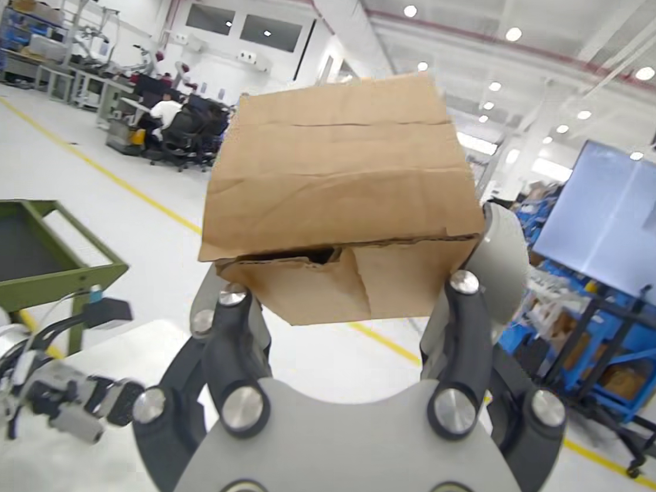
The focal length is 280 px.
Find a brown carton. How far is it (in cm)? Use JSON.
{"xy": [340, 207], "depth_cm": 8.3}
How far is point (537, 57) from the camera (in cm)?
446.6
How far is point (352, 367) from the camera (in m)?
1.756
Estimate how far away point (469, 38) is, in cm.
483.3
